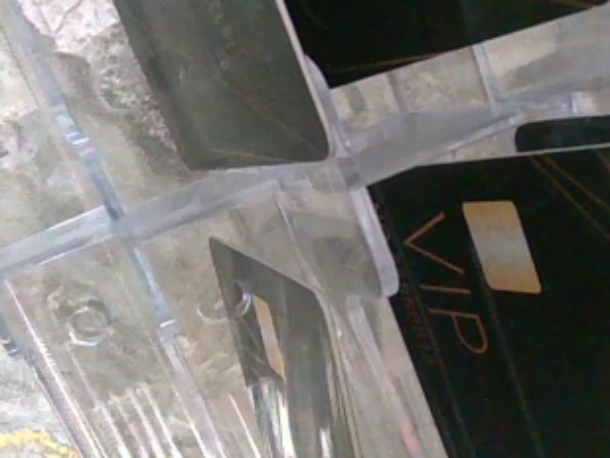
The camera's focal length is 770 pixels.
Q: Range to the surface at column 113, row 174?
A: 0.145 m
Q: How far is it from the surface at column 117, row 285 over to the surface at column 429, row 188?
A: 0.079 m
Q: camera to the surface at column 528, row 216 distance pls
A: 0.078 m
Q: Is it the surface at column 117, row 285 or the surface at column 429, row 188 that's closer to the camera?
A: The surface at column 429, row 188
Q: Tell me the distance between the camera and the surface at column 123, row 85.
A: 0.143 m
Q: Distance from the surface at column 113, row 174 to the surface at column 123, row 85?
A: 0.016 m
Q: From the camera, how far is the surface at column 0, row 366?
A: 0.147 m
